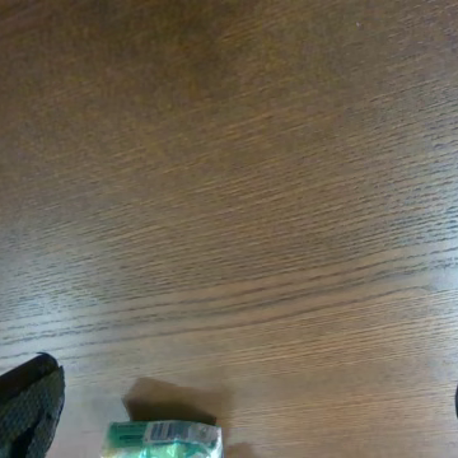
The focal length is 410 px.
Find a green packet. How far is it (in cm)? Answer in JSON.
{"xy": [139, 439], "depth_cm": 25.5}
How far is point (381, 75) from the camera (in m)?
0.158
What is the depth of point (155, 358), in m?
0.246
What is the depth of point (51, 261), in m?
0.222
